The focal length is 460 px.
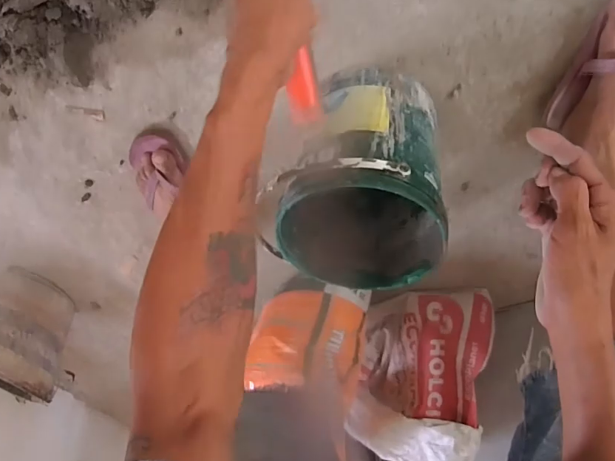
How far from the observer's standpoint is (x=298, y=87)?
1.143 ft

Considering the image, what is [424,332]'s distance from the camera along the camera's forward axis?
84.4cm

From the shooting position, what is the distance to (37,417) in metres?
2.063

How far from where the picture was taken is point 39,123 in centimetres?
66.3

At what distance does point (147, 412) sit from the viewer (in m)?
0.229

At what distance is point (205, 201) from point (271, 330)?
576 mm

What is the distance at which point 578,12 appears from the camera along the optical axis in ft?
1.326

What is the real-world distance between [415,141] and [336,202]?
151 millimetres

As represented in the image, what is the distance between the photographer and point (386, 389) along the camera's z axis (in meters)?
0.764

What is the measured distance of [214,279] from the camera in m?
0.264

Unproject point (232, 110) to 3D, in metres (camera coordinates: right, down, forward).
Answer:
(-0.048, -0.076, 0.280)

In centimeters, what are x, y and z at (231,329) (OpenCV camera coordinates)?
(-4.6, 6.0, 27.1)

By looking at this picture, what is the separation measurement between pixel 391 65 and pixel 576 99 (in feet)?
0.760

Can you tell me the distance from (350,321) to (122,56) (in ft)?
1.797

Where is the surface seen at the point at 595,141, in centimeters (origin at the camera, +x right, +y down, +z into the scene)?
(32.5, -9.7, 43.2)

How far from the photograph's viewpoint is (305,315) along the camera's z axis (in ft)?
2.624

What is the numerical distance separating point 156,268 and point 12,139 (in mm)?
662

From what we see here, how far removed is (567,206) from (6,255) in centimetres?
141.3
